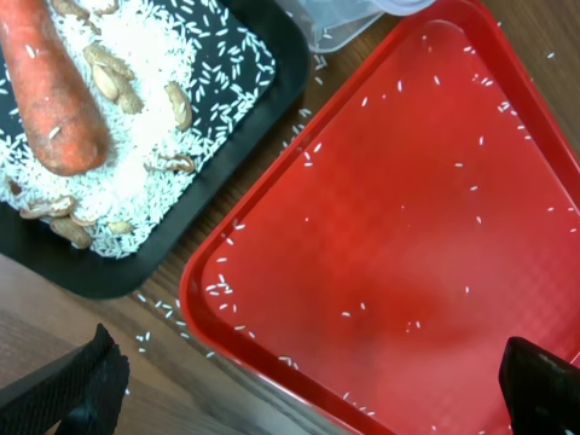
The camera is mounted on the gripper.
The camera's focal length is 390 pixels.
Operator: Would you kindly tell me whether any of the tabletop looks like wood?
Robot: Yes, it does
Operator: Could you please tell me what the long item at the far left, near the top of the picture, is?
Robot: A carrot
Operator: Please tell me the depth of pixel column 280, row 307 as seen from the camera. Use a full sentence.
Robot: Pixel column 280, row 307 appears at a camera distance of 287 millimetres.
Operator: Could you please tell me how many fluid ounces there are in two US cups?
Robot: 16 fluid ounces
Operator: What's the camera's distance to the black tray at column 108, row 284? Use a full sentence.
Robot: In camera coordinates, the black tray at column 108, row 284 has a depth of 229 millimetres.
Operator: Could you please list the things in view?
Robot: Red tray, black tray, carrot, rice, peanuts, clear plastic container, black gripper fingers, wooden table
